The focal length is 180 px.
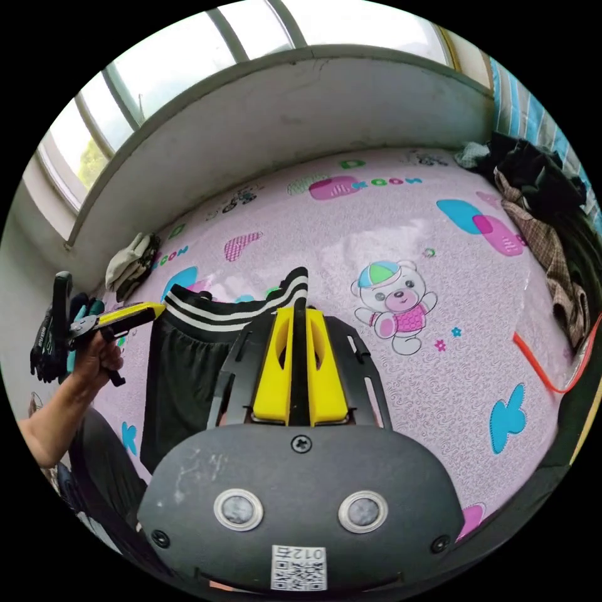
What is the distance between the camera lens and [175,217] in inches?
28.16

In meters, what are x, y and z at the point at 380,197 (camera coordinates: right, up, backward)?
(0.194, 0.274, -0.367)

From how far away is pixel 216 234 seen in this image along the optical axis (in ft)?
1.573

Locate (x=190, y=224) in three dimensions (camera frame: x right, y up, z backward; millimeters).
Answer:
(-471, 347, -607)

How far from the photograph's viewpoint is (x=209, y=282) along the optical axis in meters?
0.379

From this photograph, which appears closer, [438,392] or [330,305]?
[438,392]

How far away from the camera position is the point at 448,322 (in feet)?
0.673

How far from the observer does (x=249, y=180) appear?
2.138 ft

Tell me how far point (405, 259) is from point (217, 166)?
2.650 ft

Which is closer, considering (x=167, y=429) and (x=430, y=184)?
(x=167, y=429)

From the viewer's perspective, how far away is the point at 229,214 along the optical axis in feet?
1.706

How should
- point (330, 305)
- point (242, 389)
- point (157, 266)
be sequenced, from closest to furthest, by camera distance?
1. point (242, 389)
2. point (330, 305)
3. point (157, 266)

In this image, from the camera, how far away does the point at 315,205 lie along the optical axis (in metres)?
0.408

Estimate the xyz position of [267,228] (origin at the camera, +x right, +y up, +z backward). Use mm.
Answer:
(-89, 196, -411)

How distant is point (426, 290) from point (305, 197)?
395 mm

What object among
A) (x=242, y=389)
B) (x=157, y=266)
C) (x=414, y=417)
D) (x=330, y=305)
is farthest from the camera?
(x=157, y=266)

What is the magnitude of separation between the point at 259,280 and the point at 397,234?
11.31 inches

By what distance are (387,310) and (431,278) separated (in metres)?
0.102

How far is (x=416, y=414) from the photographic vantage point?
0.167 metres

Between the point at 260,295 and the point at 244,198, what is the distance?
1.530 feet

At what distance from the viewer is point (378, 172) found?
17.02 inches

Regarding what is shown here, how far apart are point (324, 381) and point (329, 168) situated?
27.17 inches

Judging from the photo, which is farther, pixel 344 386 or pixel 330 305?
pixel 330 305
